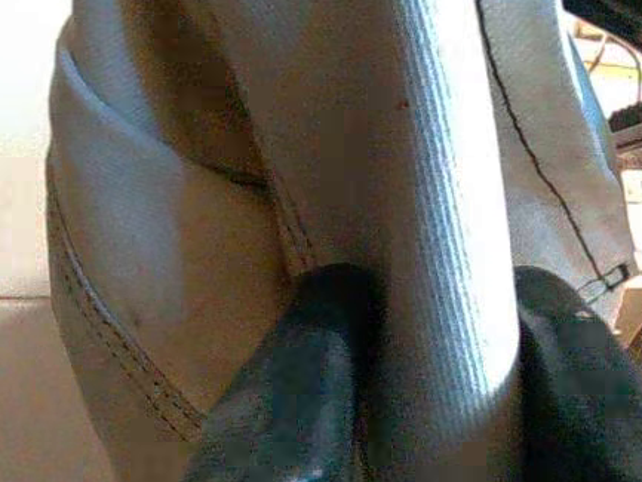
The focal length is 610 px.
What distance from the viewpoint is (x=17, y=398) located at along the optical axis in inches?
12.79

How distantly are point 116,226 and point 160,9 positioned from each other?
0.127 ft

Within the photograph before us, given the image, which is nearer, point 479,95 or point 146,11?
point 479,95

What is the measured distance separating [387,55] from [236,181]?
0.045 m

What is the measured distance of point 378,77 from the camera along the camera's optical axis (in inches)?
2.72

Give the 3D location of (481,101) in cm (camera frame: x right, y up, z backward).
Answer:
(1.8, 1.6, -6.7)

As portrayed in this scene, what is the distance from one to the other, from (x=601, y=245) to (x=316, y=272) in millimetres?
54

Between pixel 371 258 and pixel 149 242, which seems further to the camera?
pixel 149 242

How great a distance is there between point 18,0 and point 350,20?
24.2 cm

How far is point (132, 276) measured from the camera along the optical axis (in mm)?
112

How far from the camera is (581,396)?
59mm

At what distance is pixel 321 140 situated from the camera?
3.18 inches

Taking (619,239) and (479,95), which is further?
(619,239)

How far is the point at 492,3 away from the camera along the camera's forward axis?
2.98 inches

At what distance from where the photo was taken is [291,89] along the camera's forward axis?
0.080 meters

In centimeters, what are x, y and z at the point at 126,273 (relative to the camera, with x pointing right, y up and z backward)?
(-3.5, -0.6, -11.2)

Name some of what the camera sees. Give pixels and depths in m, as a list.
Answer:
- trousers (412, 140): 0.067 m

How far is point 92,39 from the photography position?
101 millimetres
